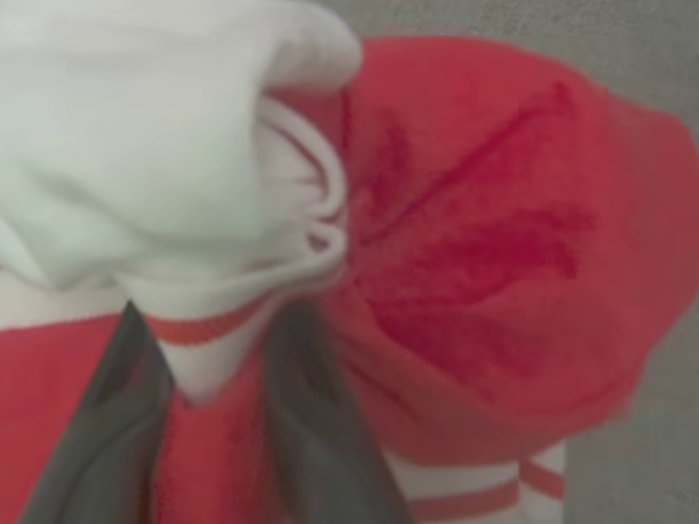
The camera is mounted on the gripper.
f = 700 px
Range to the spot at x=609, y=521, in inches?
8.5in

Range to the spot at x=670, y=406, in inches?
9.1in

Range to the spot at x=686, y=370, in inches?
9.3in

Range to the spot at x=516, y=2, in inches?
12.8in

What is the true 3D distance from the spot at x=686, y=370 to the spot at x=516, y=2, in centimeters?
18.1cm

